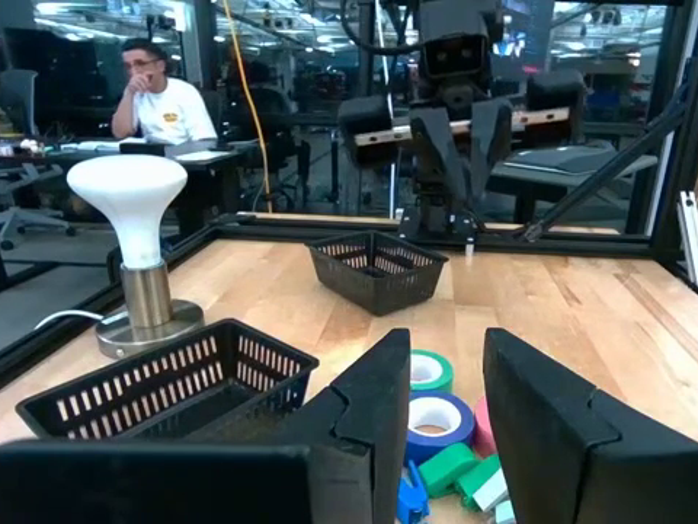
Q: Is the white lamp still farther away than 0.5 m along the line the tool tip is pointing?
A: no
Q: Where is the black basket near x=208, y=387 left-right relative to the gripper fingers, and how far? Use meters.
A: left 0.171 m
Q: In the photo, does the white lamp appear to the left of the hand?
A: yes
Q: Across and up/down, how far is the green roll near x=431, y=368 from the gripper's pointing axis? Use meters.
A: right 0.014 m; down 0.160 m
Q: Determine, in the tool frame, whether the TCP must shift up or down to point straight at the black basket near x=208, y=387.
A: down
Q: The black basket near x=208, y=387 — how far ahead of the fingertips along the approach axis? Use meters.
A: 0.235 m
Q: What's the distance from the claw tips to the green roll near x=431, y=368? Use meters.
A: 0.295 m
